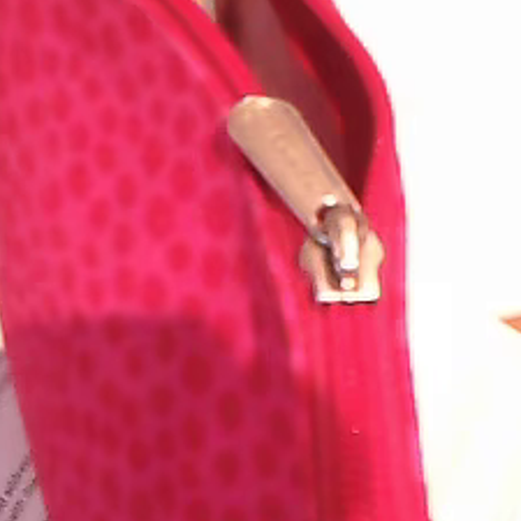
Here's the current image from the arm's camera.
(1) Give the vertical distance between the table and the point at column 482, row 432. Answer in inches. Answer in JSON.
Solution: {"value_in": 0.0}
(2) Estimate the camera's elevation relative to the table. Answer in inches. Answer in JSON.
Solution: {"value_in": 12.0}
